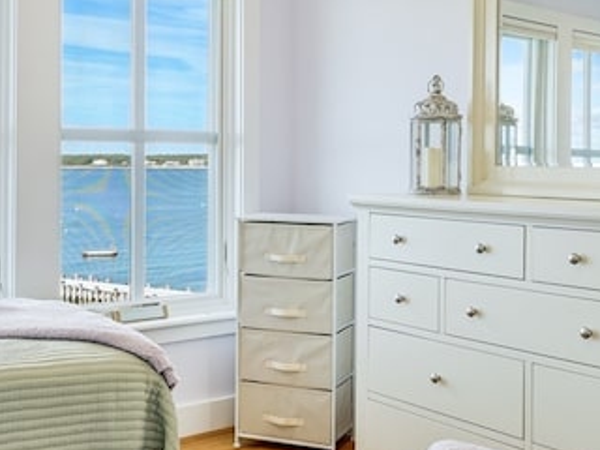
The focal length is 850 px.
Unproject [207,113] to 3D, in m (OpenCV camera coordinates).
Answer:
(-0.44, -0.53, 3.97)

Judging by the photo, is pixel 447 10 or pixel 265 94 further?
pixel 265 94

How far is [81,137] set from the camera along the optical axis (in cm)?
358

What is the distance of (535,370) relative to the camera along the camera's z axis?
2.51 meters

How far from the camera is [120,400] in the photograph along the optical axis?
2.16 meters

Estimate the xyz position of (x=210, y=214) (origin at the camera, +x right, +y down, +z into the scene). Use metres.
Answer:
(-0.42, -0.05, 4.04)

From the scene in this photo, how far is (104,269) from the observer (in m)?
3.70

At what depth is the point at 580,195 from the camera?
2.81 meters

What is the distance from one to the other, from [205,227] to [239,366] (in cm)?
70

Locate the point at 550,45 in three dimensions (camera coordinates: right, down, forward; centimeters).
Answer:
(88, -63, 294)

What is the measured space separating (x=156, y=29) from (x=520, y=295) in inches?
82.9

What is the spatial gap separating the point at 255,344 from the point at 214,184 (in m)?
0.81

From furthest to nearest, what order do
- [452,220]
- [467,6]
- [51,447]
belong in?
[467,6]
[452,220]
[51,447]

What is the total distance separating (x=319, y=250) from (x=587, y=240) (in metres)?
1.37

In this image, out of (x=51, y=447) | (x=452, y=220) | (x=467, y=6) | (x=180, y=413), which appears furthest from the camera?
(x=180, y=413)

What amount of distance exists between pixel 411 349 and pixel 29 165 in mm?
1661

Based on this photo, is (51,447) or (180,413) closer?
(51,447)

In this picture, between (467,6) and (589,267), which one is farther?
(467,6)

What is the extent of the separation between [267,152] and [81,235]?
0.97 meters

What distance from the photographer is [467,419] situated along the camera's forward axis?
2.72m

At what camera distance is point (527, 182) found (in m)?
3.01

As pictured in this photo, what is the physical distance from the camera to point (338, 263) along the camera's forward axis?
3.54 metres

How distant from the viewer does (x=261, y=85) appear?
13.2 ft
